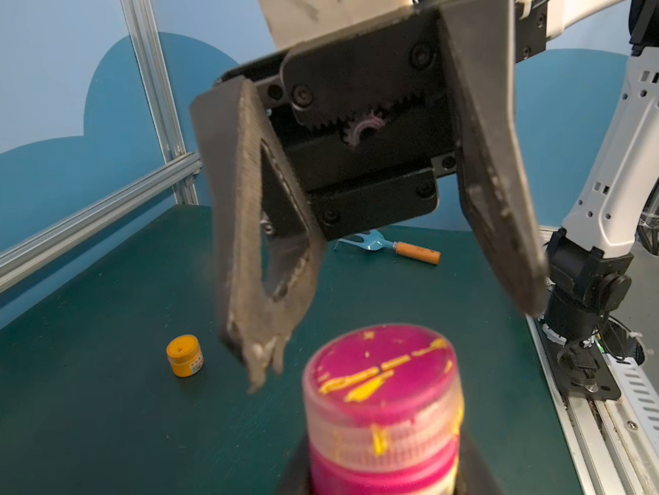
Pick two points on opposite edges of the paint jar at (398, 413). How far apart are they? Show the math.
Physical size ≈ 3.1 cm
Endpoints: (306, 413), (464, 413)
Size in pixels = 464 − 306 = 158 px
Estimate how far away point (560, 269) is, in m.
0.418
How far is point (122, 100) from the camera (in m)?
0.588
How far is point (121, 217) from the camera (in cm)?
56.2
